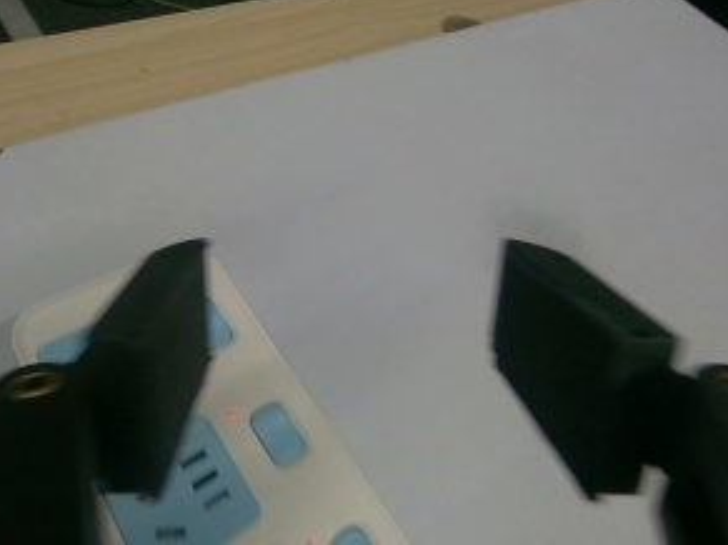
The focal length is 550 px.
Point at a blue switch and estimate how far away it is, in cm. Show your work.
Position in the image: (273, 426)
Edge pixels: (260, 407), (296, 461)
Span in the image = sqrt((296 - 260)^2 + (461 - 407)^2) = 65 px
Real span ≈ 1.9 cm
Depth = focal length * real span / span in the image = 550 * 1.9 / 65 = 16.1 cm
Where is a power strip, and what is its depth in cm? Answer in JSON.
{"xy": [266, 486], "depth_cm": 15.6}
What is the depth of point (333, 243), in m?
0.248
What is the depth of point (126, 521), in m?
0.142
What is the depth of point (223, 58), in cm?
33.6
